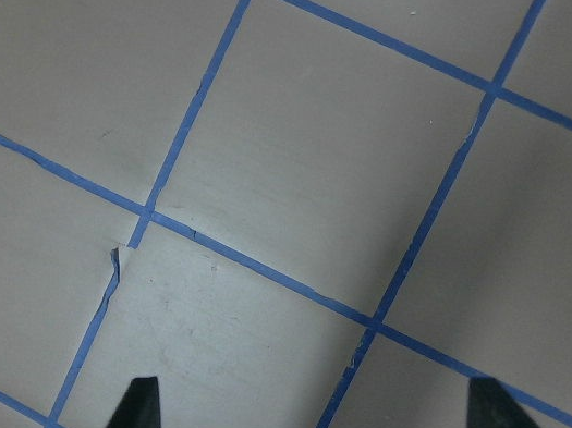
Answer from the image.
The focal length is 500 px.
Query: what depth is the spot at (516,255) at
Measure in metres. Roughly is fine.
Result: 0.49 m
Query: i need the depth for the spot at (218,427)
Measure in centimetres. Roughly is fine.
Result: 52 cm
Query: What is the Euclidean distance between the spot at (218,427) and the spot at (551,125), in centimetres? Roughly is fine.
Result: 44 cm
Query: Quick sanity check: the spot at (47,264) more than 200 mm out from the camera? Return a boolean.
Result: true
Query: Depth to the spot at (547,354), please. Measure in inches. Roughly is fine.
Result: 19 in
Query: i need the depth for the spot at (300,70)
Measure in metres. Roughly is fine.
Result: 0.49 m
